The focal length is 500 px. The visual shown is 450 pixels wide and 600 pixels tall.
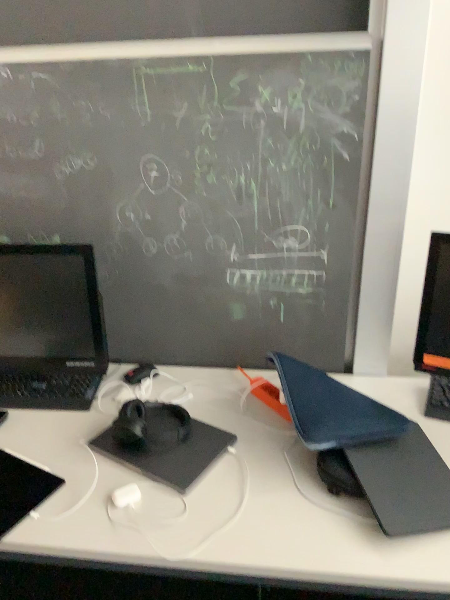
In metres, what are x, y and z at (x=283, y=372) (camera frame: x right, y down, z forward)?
(0.15, 0.20, 1.26)

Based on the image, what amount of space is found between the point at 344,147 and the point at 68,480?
1.06 m

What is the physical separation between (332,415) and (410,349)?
2.35 feet

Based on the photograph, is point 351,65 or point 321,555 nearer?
point 321,555

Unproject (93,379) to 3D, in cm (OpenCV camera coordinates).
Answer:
(-38, 25, 148)

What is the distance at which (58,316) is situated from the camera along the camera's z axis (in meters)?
1.39

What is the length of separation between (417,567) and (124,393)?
0.85 metres

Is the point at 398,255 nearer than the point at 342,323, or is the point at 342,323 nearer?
the point at 342,323

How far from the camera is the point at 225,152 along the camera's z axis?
1352mm

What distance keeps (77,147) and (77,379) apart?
665 mm

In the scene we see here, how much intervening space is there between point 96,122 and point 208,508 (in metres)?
1.02

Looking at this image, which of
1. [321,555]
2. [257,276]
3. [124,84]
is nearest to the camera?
[321,555]

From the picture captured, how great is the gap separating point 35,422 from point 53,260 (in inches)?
17.1

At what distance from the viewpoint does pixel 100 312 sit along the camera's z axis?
1596mm

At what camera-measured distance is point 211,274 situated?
4.92 ft

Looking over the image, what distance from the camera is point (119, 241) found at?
4.92 feet

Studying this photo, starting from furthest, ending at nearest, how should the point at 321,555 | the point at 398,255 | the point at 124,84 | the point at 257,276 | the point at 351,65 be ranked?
the point at 398,255 > the point at 257,276 > the point at 124,84 > the point at 351,65 > the point at 321,555

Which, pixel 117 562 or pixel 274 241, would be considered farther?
pixel 274 241

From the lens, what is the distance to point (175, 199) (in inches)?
55.9

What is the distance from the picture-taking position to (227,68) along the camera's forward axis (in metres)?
1.27

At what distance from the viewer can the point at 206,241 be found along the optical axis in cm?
146

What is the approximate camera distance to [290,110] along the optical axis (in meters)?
1.29

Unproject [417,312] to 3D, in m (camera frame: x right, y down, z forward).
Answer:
(0.65, 0.06, 1.67)
